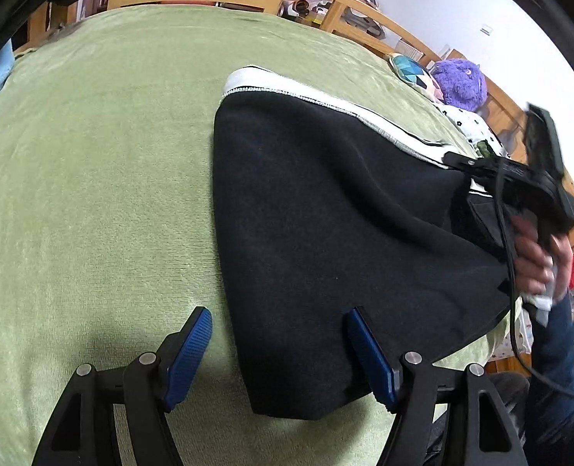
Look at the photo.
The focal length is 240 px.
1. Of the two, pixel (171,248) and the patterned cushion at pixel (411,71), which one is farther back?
The patterned cushion at pixel (411,71).
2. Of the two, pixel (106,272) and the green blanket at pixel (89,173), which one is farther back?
The green blanket at pixel (89,173).
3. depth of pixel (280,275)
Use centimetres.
12.2 cm.
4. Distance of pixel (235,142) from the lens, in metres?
0.156 m.
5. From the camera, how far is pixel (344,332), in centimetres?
11.3 cm.
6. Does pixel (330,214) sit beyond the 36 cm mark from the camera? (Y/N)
N.
